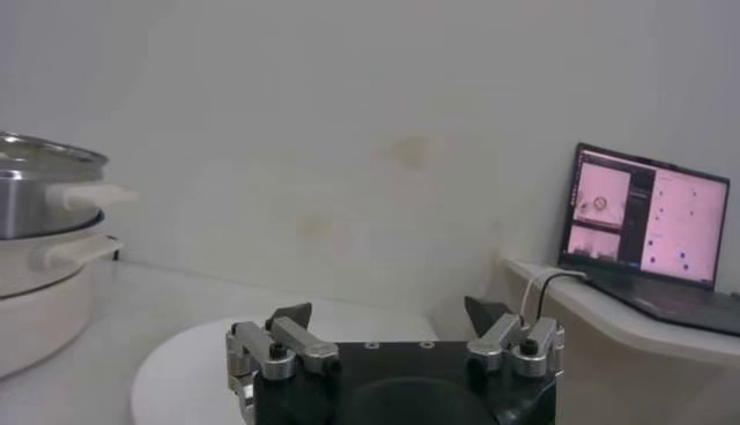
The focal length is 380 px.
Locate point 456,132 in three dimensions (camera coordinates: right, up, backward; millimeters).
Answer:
(163, 171, -747)

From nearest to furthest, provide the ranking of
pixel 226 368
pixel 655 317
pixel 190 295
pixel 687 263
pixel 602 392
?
pixel 226 368, pixel 655 317, pixel 190 295, pixel 602 392, pixel 687 263

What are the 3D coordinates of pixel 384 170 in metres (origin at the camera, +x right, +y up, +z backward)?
(0.022, 0.096, -0.746)

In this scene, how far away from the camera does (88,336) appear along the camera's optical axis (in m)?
0.474

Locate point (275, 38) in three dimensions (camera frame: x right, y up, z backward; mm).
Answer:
(-179, 333, -697)

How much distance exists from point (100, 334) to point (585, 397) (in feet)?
2.630

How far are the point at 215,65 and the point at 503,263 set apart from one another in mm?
682

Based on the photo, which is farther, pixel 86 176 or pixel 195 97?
pixel 195 97

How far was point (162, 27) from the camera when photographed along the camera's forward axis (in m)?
0.686

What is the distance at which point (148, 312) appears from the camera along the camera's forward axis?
564mm

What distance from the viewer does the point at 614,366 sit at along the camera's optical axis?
0.691 metres

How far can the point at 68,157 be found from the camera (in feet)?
1.657

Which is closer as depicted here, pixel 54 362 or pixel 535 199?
pixel 54 362

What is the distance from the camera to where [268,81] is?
0.706 metres

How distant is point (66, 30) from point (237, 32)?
30.2 cm

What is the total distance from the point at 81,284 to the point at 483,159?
676mm

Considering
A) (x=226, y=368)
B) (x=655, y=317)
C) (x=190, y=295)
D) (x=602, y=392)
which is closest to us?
(x=226, y=368)

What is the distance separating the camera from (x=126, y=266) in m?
0.705

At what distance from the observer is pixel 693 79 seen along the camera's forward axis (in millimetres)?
775

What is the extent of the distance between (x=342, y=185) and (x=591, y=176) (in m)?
0.500

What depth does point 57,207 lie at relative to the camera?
36.7cm

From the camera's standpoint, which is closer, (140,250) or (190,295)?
(190,295)

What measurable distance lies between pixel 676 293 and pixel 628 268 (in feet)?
0.325
